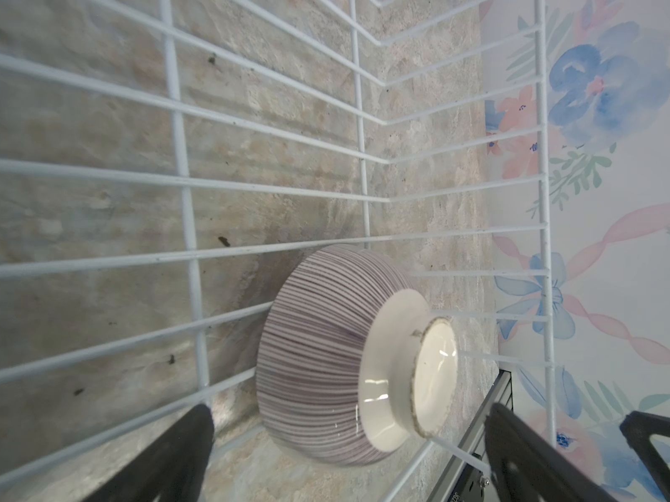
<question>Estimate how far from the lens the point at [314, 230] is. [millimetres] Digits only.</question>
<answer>184</answer>
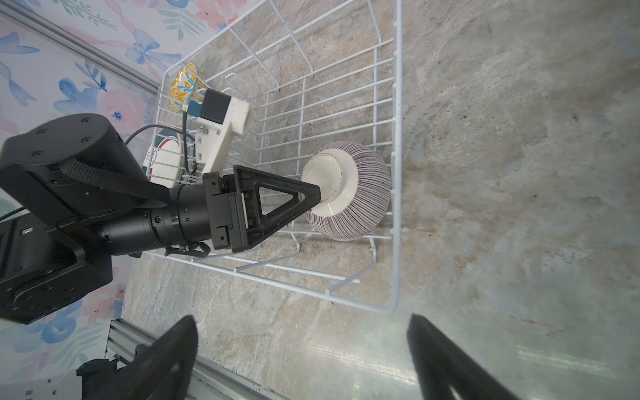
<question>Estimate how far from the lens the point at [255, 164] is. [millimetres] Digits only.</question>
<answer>412</answer>
